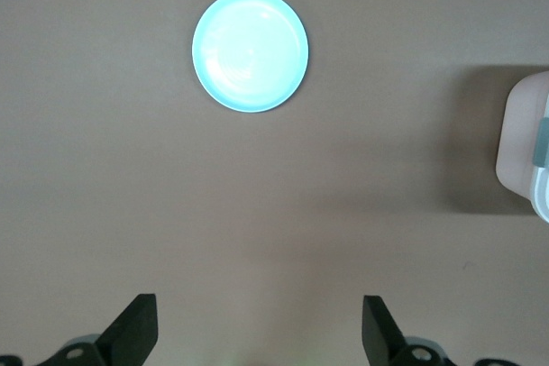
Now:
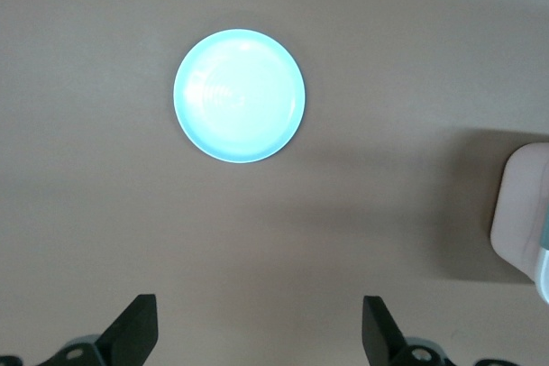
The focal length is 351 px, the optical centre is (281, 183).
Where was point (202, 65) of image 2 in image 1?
[215, 26]
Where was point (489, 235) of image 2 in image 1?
[494, 168]
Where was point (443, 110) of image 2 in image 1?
[441, 49]
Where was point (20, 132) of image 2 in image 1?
[68, 100]
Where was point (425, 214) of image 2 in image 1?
[431, 151]
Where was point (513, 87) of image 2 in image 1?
[512, 21]
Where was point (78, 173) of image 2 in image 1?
[118, 132]
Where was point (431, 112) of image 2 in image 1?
[430, 52]
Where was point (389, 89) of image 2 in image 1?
[388, 34]
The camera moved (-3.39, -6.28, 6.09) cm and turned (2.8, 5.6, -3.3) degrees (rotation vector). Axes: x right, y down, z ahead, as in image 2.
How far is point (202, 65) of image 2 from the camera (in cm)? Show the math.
In image 1: (215, 26)
Lens distortion: small
Without the rotation = (215, 26) rotated by (-2.8, -5.6, 3.3) degrees = (189, 38)
Parallax in y = 38 - 65 = -27 px
Pixels from centre = 38 - 183 = -145 px
Depth = (focal length · move down - pixels from centre · move ahead) / parallax = (351 · (-6.28) - (-145) · 6.09) / (-27) = (-2204.28 - (-883.05)) / (-27) = -1321.23 / (-27) = 48.9 cm
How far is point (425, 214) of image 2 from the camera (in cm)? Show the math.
In image 1: (431, 151)
Lens distortion: small
Without the rotation = (431, 151) rotated by (-2.8, -5.6, 3.3) degrees = (393, 176)
Parallax in y = 176 - 214 = -38 px
Pixels from centre = 176 - 183 = -7 px
Depth = (focal length · move down - pixels from centre · move ahead) / parallax = (351 · (-6.28) - (-7) · 6.09) / (-38) = (-2204.28 - (-42.63)) / (-38) = -2161.65 / (-38) = 56.9 cm
